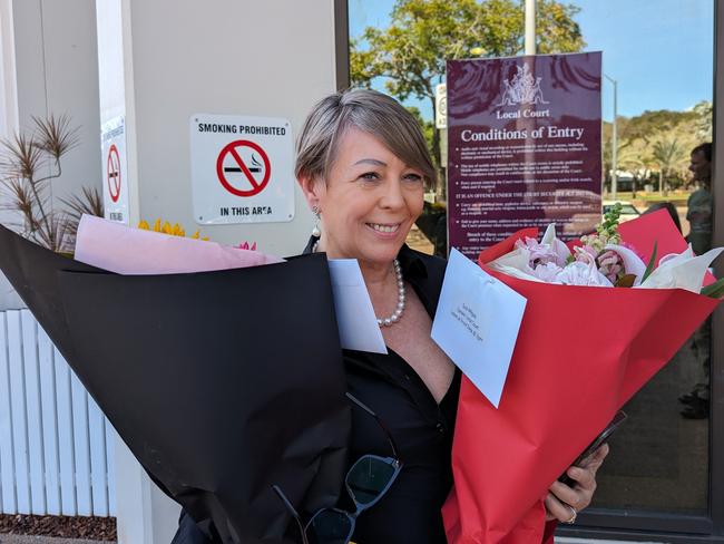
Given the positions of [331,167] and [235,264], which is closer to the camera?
[235,264]

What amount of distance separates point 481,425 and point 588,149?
108 inches

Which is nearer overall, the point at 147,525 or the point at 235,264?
the point at 235,264

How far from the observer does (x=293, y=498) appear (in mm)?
998

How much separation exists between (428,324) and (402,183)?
373 mm

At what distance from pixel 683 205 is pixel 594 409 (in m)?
2.81

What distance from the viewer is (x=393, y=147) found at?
1.37 meters

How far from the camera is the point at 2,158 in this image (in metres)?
4.32

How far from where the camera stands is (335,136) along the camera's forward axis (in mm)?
1397

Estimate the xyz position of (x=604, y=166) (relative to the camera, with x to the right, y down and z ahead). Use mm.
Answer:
(1352, -587, 3523)

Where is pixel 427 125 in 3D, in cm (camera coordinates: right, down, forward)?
(37, -84, 363)

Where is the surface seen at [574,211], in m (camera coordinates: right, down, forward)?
(1.19, -0.34, 3.55)

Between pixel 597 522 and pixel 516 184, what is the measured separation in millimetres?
1922

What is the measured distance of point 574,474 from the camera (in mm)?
1247

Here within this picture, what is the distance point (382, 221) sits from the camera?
140 centimetres

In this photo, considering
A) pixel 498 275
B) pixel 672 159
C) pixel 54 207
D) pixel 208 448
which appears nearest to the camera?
pixel 208 448

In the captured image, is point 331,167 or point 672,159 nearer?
point 331,167

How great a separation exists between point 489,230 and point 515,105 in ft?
2.34

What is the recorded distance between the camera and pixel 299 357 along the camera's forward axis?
3.22 ft

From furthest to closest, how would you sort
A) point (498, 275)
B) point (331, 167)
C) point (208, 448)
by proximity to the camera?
1. point (331, 167)
2. point (498, 275)
3. point (208, 448)

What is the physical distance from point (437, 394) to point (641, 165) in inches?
105

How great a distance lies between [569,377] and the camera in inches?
40.3

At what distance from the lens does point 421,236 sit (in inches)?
146
